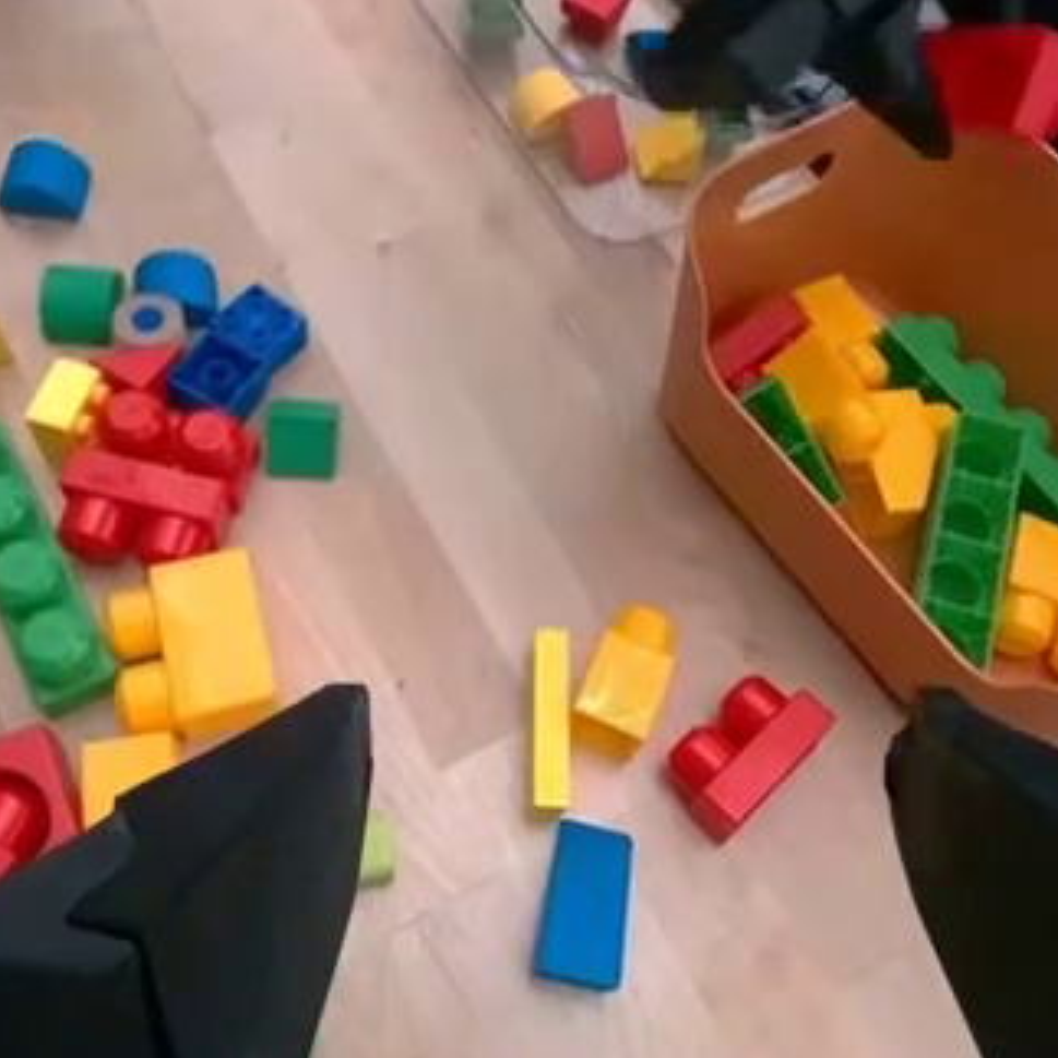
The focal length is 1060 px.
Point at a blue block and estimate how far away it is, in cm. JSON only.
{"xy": [581, 948], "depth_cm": 38.0}
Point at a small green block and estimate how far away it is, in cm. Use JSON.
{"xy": [44, 610], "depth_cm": 39.7}
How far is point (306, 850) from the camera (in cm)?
8.3
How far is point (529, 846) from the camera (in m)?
0.415
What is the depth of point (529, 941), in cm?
40.0
